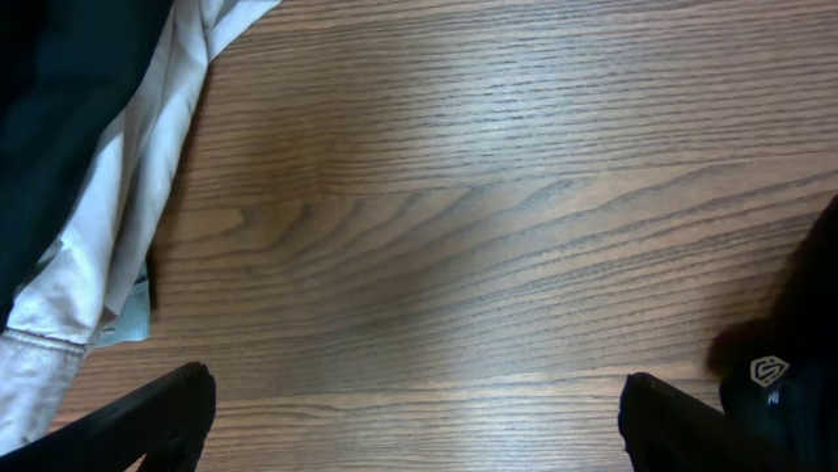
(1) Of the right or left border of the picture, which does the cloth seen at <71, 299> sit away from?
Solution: right
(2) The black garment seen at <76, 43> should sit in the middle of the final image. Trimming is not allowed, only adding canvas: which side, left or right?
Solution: left
